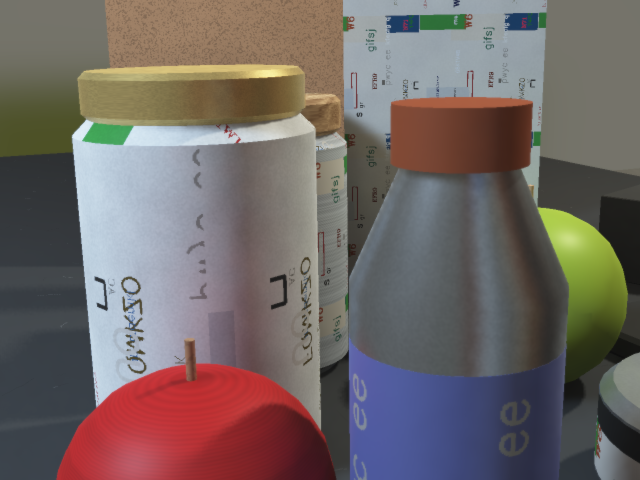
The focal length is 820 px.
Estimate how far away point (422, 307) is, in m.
0.164
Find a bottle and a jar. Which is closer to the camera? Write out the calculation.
Bottle: pixel (457, 305), depth ≈ 16.2 cm
Jar: pixel (199, 222), depth ≈ 23.9 cm
Depths: 16.2 < 23.9
Closer to the camera: bottle
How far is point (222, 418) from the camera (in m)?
0.185
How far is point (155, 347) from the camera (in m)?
0.249
